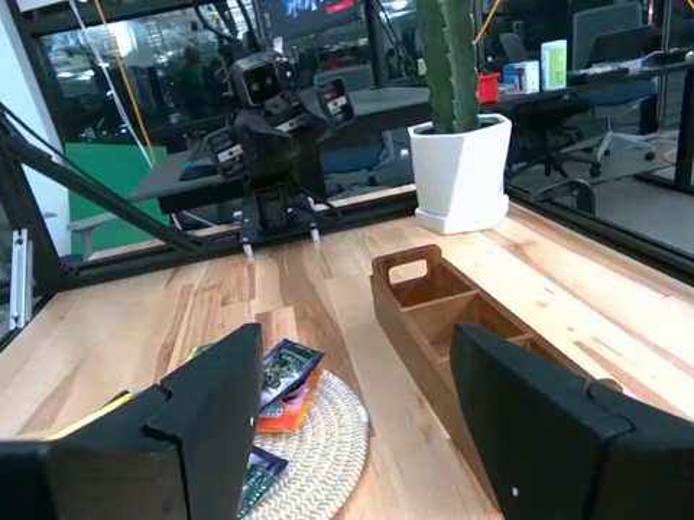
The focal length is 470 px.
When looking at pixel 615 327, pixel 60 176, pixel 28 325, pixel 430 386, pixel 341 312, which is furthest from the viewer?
pixel 60 176

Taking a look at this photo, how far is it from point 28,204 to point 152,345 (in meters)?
0.345

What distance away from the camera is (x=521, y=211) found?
69.5cm

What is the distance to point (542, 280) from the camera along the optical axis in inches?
19.70

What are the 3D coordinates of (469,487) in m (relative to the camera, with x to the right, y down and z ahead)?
(0.072, 0.135, 0.282)

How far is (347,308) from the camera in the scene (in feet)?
1.654

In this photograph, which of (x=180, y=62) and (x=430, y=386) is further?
(x=180, y=62)

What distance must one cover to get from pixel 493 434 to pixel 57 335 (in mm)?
593

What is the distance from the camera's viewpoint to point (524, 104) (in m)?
2.443

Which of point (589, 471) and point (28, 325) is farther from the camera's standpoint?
point (28, 325)

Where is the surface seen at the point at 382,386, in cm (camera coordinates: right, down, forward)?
(2.8, 10.1, 37.8)

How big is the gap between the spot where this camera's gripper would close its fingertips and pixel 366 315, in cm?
37.9

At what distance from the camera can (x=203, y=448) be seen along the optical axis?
65mm

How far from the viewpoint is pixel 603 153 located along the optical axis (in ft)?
12.275

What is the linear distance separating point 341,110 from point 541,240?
0.967ft

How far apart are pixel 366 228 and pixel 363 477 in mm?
470

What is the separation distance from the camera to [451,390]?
297 millimetres

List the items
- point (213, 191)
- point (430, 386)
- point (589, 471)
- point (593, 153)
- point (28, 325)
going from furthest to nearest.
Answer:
1. point (593, 153)
2. point (213, 191)
3. point (28, 325)
4. point (430, 386)
5. point (589, 471)

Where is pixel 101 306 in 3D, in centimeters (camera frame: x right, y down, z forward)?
(-32.7, 6.3, 60.5)

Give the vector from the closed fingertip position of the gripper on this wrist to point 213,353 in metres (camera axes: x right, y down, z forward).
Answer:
(-0.029, -0.001, -0.024)

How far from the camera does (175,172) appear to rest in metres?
1.095

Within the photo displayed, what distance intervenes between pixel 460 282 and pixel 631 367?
143mm

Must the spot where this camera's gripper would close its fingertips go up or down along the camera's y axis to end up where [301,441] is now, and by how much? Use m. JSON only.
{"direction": "down", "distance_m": 0.107}

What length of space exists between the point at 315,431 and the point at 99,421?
0.943 feet

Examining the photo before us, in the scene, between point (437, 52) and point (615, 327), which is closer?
point (615, 327)

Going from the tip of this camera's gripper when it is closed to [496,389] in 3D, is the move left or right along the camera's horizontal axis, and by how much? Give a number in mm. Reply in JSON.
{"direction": "right", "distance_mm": 23}

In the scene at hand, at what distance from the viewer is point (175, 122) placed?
3156 mm
